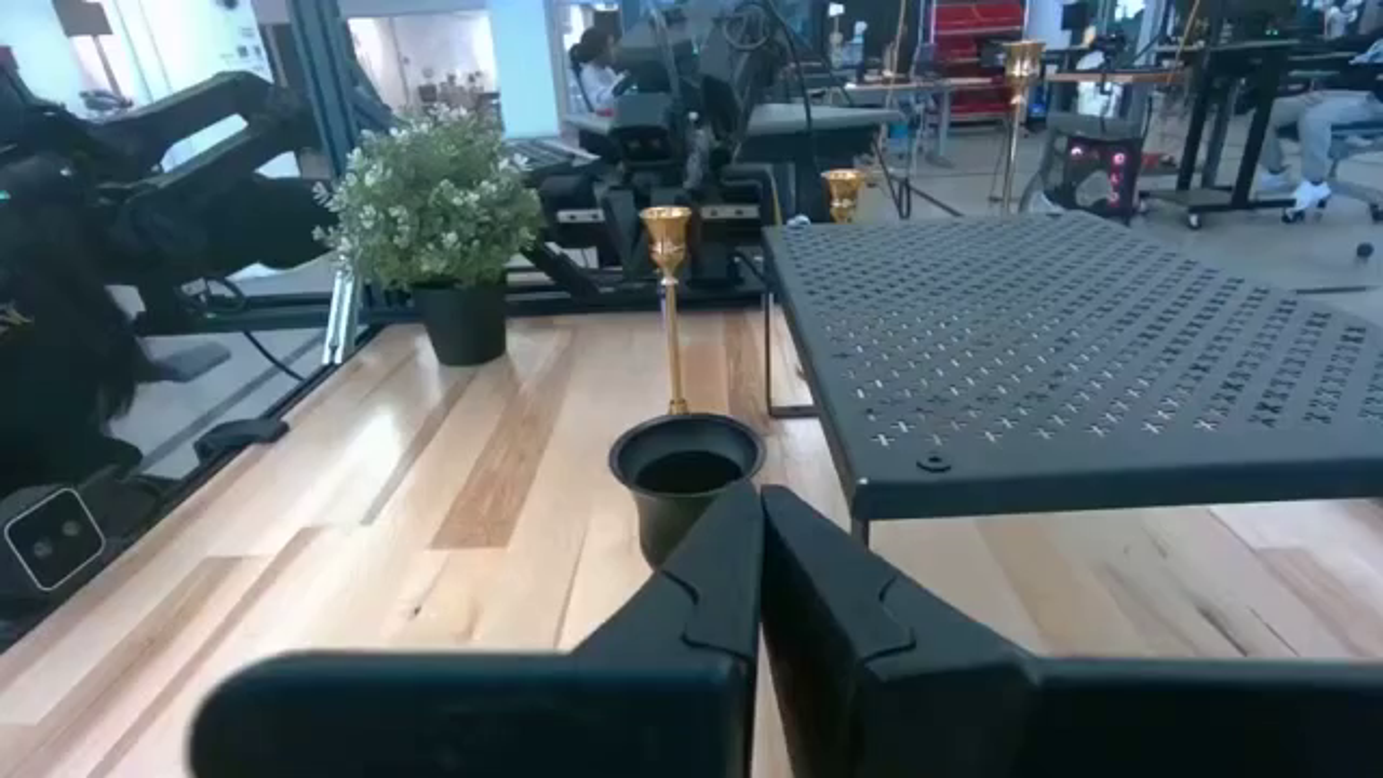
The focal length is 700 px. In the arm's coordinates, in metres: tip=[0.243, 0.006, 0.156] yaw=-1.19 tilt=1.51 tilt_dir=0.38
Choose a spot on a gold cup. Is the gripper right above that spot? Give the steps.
Gold cup: at (664, 219)
Where the gripper would land: below the picture
Gap right in the picture ≈ -0.028 m
Gap up in the picture ≈ 0.336 m
Picture right, in the arm's axes = (cos(yaw), sin(yaw)) = (cos(-1.19), sin(-1.19)) = (0.372, -0.928)
Picture up, in the arm's axes = (-sin(yaw), cos(yaw)) = (0.928, 0.372)
Move = gap right · picture right + gap up · picture up = -0.028 · (0.372, -0.928) + 0.336 · (0.928, 0.372) = (0.301, 0.151) m
Target = tip + move = (0.243, 0.006) + (0.301, 0.151) = (0.544, 0.157) m
Distance to move = √(0.301² + 0.151²) = 0.337 m
Lined up (within 0.02 m)? 0.337 ≥ 0.02, so no
